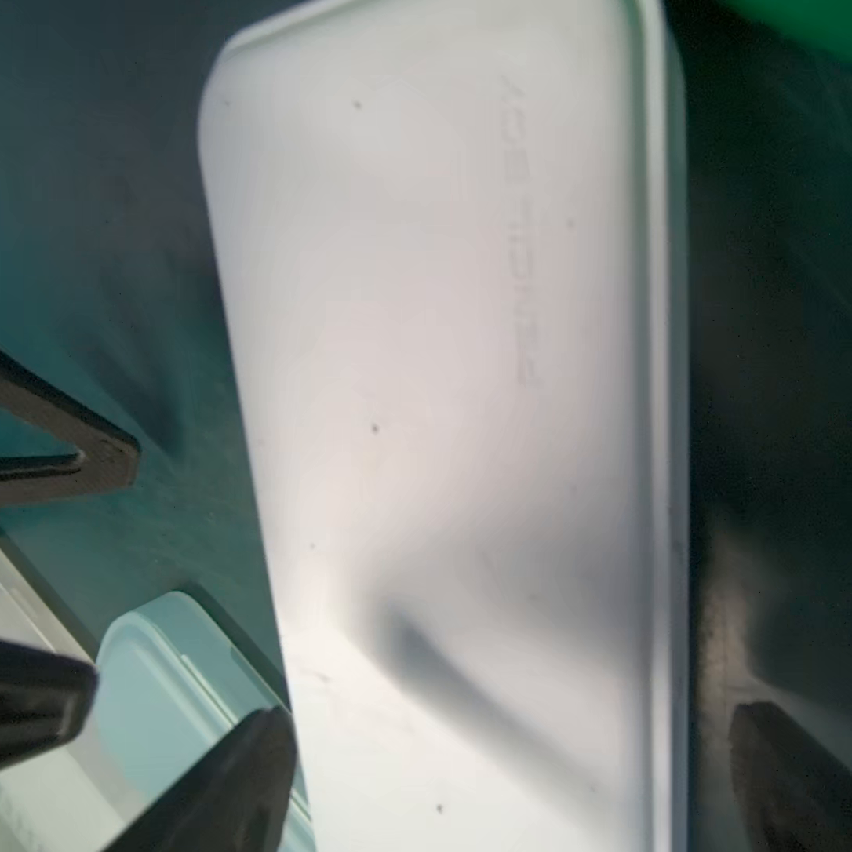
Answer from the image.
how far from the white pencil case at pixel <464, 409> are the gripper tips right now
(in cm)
Something like 5.8 cm.

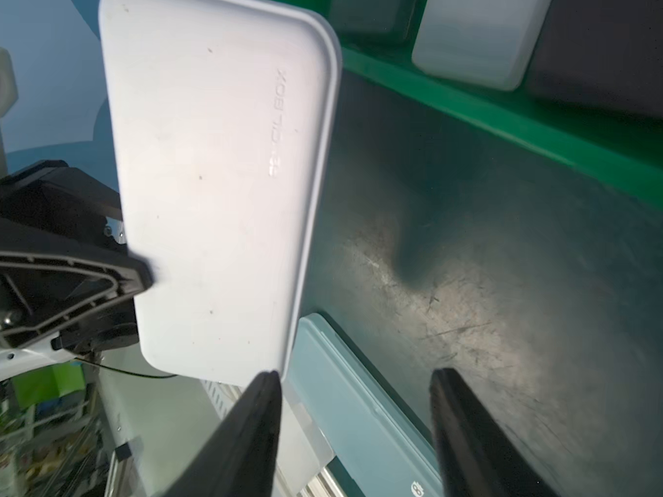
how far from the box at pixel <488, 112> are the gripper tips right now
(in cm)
Something like 13.2 cm.

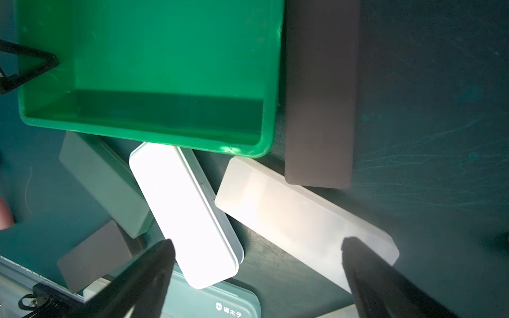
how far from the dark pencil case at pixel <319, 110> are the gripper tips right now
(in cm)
Something like 13.7 cm.

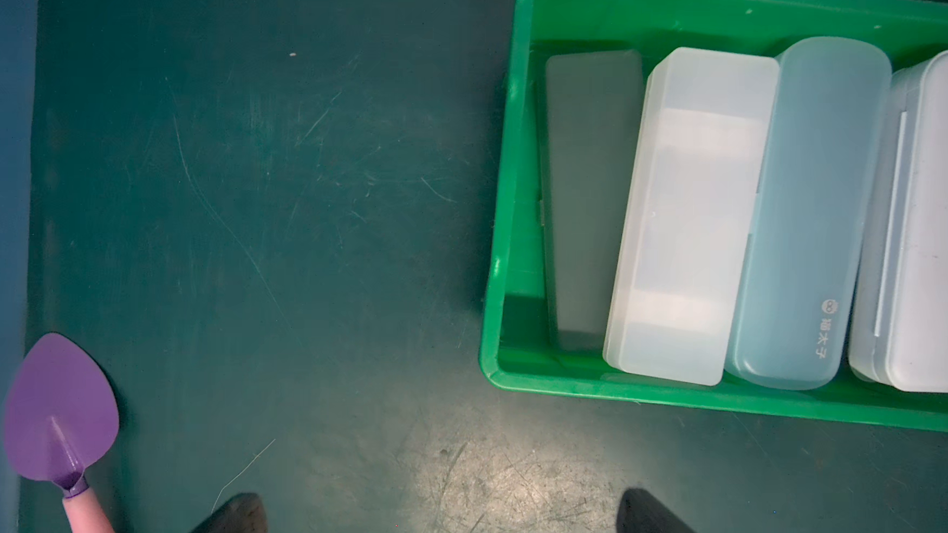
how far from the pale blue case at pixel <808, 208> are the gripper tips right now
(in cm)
Something like 30.2 cm.

